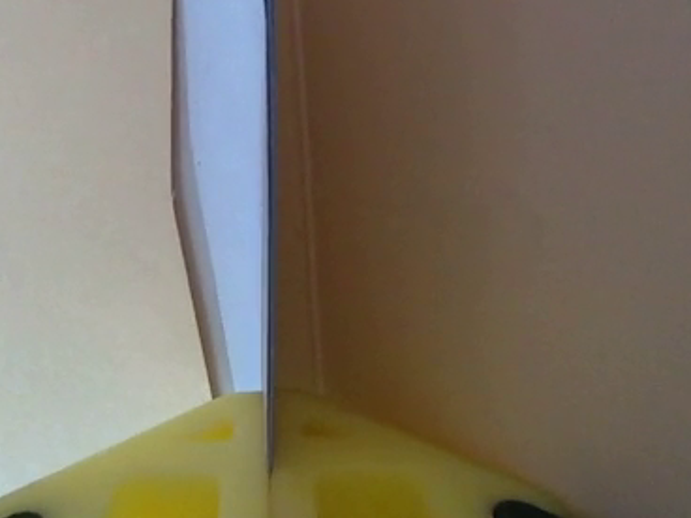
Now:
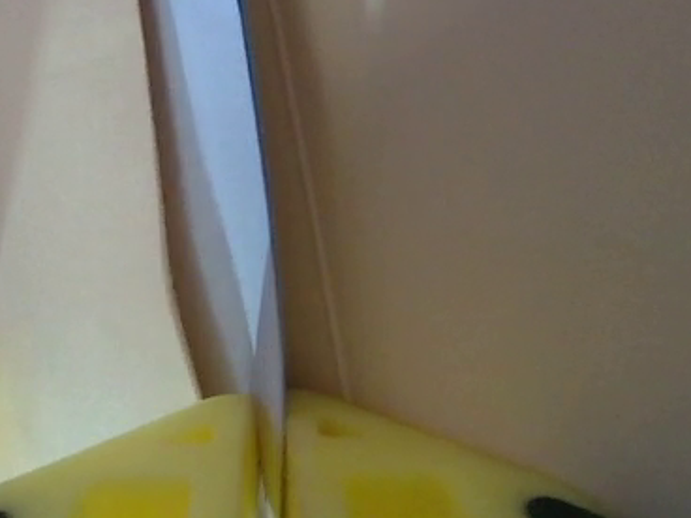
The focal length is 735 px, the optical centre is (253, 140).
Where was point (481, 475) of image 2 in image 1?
on the gripper
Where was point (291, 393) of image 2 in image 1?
on the gripper
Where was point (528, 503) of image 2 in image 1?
on the gripper
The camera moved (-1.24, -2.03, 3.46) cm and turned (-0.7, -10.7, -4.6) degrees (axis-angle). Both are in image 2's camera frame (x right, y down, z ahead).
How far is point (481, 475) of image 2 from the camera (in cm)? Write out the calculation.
In image 1: it moves with the camera, so can't triangulate
Depth: about 6.9 cm
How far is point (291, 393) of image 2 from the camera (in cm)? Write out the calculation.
In image 1: it moves with the camera, so can't triangulate
Depth: about 8.8 cm
